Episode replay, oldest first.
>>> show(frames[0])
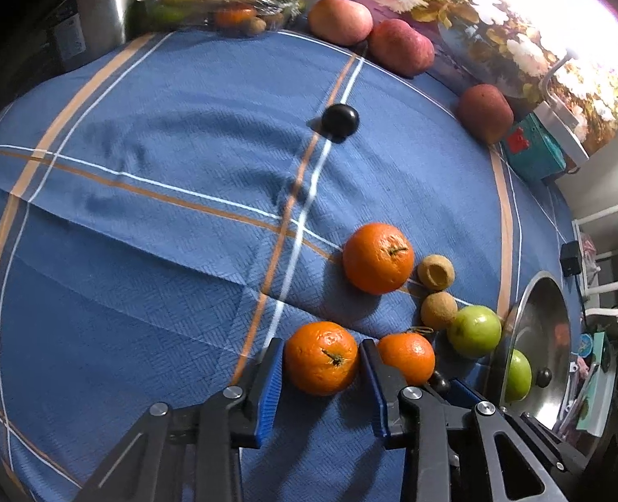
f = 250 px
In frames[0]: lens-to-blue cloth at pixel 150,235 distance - 11.8 cm
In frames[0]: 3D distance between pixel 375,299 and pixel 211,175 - 12.3 cm
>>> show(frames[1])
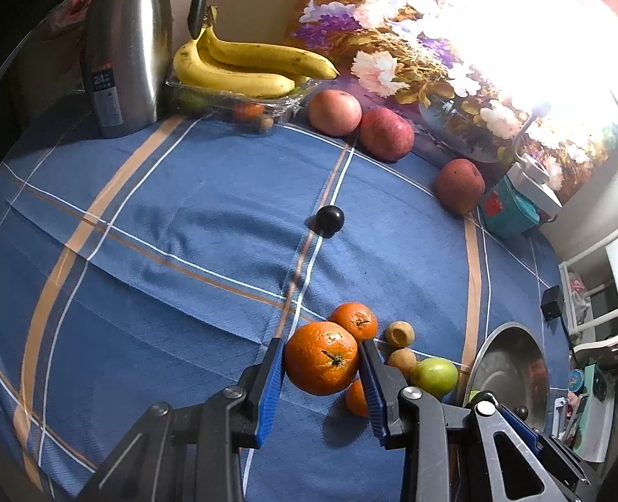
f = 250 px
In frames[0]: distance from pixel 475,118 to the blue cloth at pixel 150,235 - 33.5 cm
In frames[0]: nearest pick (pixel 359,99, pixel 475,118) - Pixel 359,99
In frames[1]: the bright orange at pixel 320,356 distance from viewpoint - 10.0 cm
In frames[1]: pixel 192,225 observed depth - 21.3 cm
